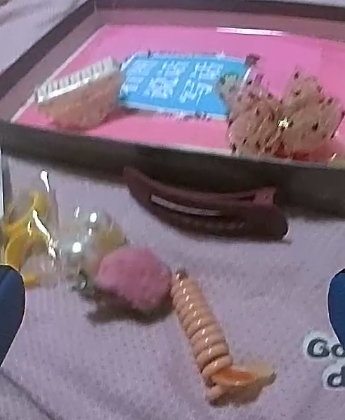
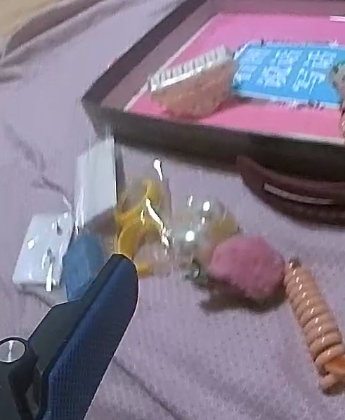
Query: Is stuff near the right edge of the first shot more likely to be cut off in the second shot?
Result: yes
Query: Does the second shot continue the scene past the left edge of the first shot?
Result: yes
